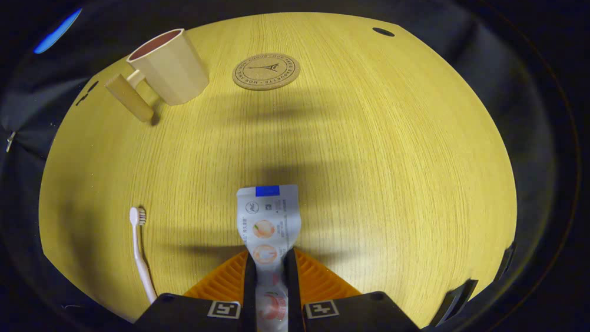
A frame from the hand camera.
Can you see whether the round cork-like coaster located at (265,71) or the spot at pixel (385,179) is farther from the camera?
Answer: the round cork-like coaster located at (265,71)
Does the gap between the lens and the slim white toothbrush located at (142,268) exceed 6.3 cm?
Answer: yes
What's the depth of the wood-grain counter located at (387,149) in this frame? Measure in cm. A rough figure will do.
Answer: About 18 cm.
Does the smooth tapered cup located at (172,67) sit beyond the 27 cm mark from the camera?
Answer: no
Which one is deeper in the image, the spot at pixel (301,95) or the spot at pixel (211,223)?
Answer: The farther one is the spot at pixel (301,95).
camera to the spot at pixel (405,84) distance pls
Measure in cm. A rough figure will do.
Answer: About 21 cm.
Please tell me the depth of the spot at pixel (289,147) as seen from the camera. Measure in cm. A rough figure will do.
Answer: It's roughly 18 cm from the lens.
